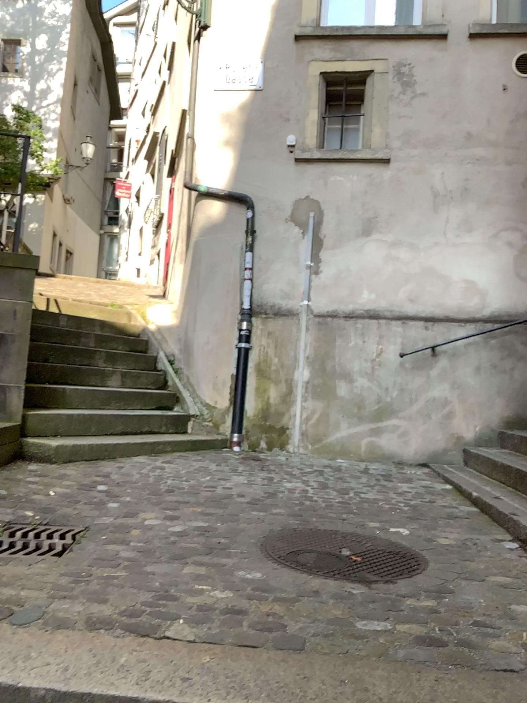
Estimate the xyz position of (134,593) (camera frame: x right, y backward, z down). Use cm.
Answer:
(-43, -192, 80)

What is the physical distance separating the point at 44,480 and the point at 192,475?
0.96 metres

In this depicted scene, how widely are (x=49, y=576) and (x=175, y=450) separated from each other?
281 centimetres

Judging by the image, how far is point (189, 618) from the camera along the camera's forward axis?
1.76 metres

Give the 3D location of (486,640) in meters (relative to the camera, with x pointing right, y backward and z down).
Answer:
(0.66, -1.75, 0.87)

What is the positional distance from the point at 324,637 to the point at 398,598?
16.8 inches

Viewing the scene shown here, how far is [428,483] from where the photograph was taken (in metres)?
4.06

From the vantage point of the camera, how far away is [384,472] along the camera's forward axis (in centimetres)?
442

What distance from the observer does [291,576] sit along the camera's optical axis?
2162 mm

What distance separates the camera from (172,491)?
346 centimetres

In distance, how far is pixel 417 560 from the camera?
7.98 feet

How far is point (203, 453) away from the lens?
487 centimetres

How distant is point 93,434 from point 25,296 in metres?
1.12

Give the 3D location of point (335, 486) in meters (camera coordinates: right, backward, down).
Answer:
(0.46, -3.85, 0.90)

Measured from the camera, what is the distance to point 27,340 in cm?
432

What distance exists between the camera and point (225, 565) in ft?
7.32

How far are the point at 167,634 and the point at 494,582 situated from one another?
129 centimetres
